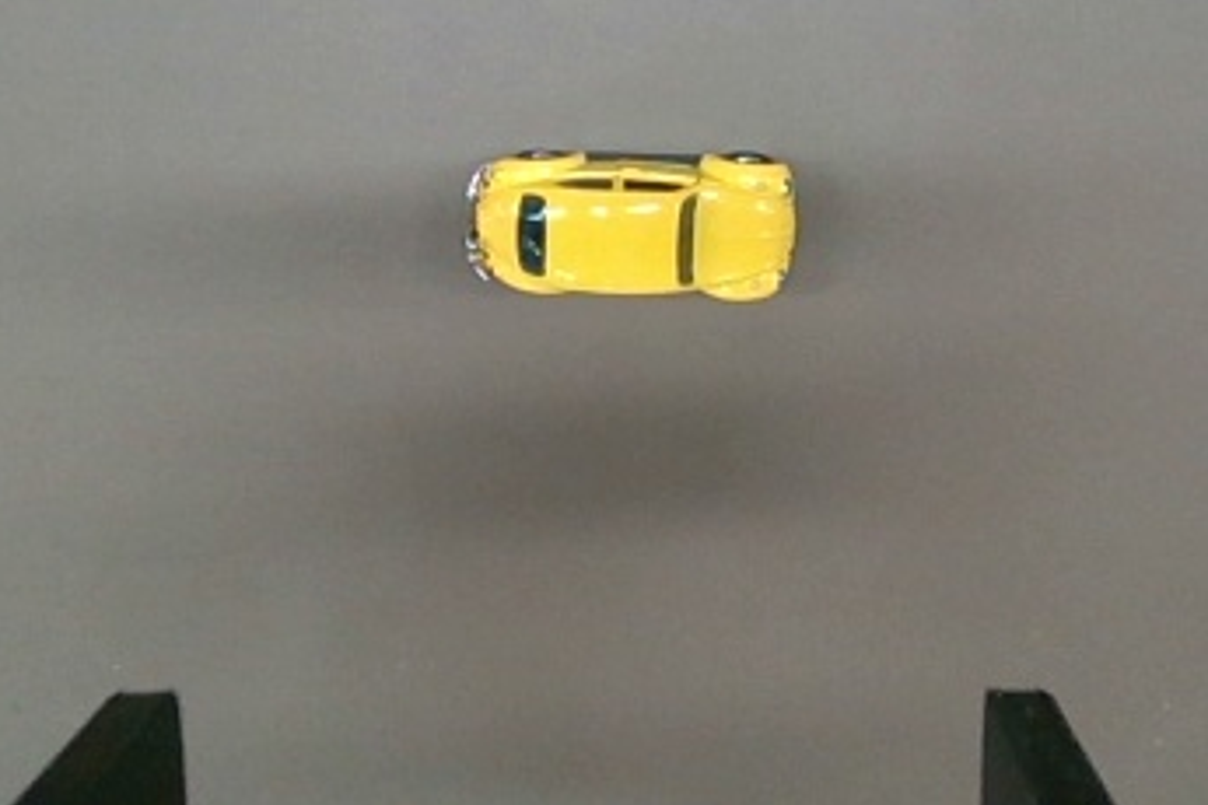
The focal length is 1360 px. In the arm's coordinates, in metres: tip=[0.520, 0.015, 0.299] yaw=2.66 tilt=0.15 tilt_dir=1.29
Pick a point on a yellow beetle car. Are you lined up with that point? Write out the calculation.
Yellow beetle car: pixel (628, 225)
Spot straight below the gripper: (612, 201)
Offset right in the image ≈ 0.006 m
Offset up in the image ≈ -0.008 m
Image right, in the arm's axes = (cos(yaw), sin(yaw)) = (cos(2.66), sin(2.66)) = (-0.886, 0.463)
Image up, in the arm's axes = (-sin(yaw), cos(yaw)) = (-0.463, -0.886)
Move = offset right * image right + offset up * image up = 0.006 * (-0.886, 0.463) + (-0.008) * (-0.463, -0.886) = (-0.002, 0.010) m
Target = tip + move = (0.520, 0.015) + (-0.002, 0.010) = (0.518, 0.025) m
Distance to move = sqrt((-0.002)^2 + 0.010^2) = 0.010 m
Lined up (within 0.02 m)? 0.010 < 0.02, so yes
